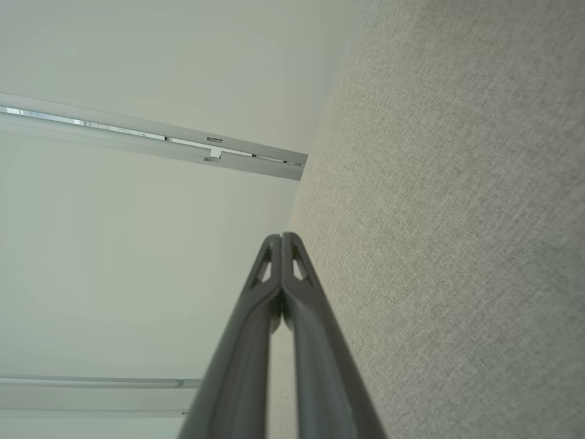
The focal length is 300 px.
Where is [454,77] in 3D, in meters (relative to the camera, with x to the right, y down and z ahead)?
(0.093, -0.081, 0.176)

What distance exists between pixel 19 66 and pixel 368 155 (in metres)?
0.709

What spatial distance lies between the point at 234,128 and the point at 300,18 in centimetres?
26.6

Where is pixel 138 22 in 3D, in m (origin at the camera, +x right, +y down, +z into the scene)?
(-0.295, -0.380, 0.550)

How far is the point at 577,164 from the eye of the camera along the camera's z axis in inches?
4.59

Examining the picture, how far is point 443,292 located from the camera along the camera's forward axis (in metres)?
0.164

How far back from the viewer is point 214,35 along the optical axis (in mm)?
594

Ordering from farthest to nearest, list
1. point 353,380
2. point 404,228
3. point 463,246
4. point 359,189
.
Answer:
point 359,189 → point 404,228 → point 463,246 → point 353,380

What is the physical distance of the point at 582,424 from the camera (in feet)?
0.345

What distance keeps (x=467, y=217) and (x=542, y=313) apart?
53 millimetres

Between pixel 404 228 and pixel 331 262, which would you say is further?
pixel 331 262

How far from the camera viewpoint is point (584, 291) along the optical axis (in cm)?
11.0

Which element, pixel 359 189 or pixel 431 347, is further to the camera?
pixel 359 189

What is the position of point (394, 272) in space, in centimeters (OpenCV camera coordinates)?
(6.6, 3.5, 20.0)

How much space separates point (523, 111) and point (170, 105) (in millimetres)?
666

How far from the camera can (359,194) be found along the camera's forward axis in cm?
25.2

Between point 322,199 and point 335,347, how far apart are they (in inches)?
10.51

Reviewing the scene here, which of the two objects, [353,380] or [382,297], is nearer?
[353,380]

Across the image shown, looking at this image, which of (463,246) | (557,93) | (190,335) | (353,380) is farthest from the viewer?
(190,335)

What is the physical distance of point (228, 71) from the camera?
2.087 feet

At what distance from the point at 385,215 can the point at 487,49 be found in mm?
109

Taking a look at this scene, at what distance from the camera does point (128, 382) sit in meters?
1.057

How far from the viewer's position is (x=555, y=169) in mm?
123
